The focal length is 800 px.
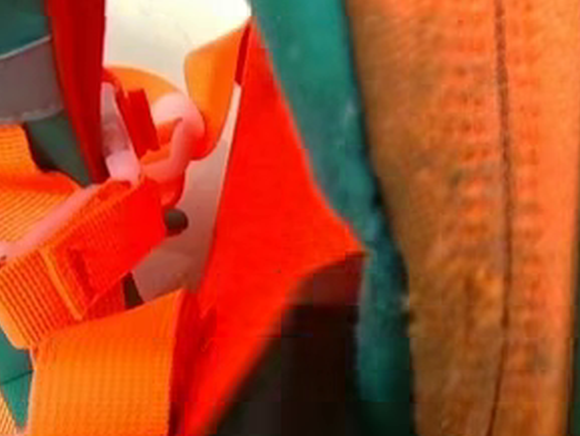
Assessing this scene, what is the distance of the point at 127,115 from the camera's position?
0.575ft

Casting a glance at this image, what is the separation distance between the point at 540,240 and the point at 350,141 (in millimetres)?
16

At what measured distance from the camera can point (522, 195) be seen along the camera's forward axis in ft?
0.178

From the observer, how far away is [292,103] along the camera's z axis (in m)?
0.061

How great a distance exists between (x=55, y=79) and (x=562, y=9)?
0.390 feet

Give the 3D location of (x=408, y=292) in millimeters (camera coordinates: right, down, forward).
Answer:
(9, 6, 59)

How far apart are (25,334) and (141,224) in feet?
0.103

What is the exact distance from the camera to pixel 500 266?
5.5 cm

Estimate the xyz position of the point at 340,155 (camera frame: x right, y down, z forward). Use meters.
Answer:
(0.004, -0.005, 0.060)

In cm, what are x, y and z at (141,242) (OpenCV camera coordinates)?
(-3.0, 0.5, 16.9)

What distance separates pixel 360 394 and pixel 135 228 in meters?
0.113

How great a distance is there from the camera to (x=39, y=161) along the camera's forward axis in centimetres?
16.1

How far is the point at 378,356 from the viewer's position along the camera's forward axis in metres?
0.061

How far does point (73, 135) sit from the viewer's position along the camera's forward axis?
160mm

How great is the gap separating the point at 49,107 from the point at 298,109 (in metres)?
0.107

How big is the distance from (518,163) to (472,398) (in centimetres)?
1.8

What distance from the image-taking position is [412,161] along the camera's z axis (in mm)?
58

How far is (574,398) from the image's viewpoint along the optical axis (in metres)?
0.057
